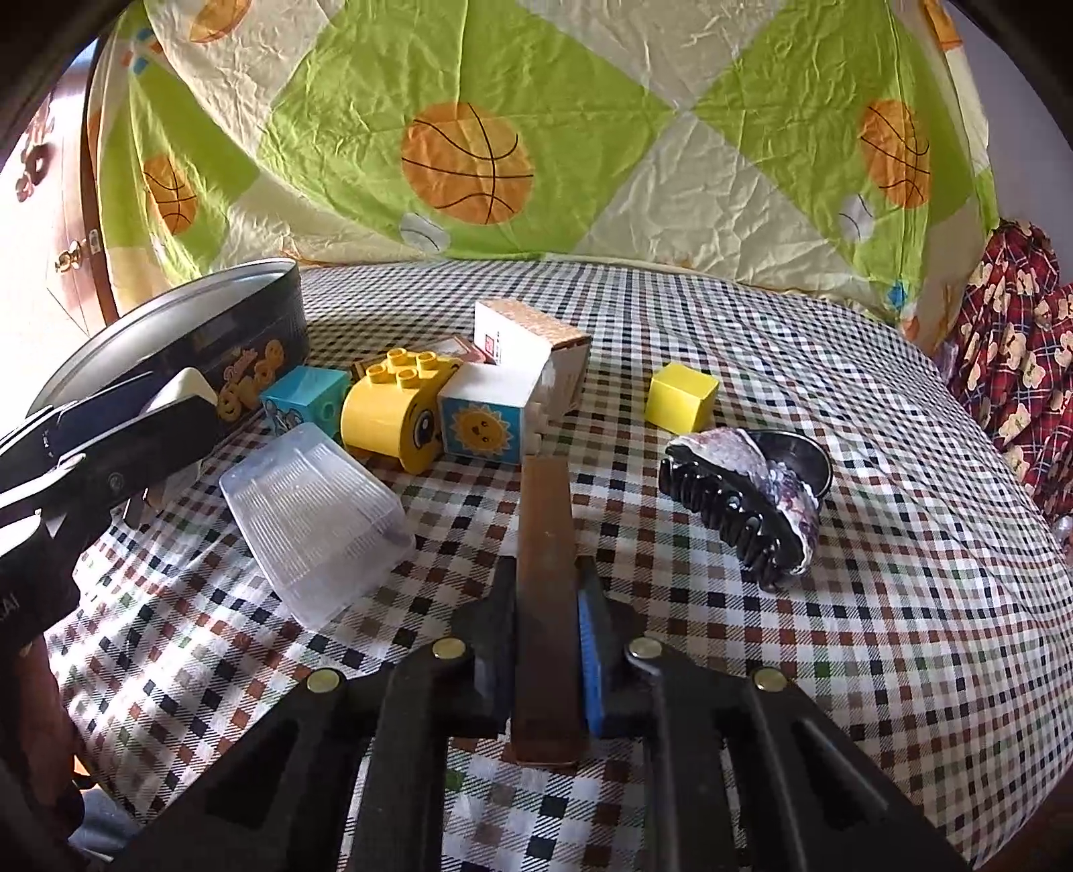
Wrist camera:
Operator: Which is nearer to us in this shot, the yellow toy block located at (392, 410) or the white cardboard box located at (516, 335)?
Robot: The yellow toy block.
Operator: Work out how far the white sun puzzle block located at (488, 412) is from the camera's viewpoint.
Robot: 166 mm.
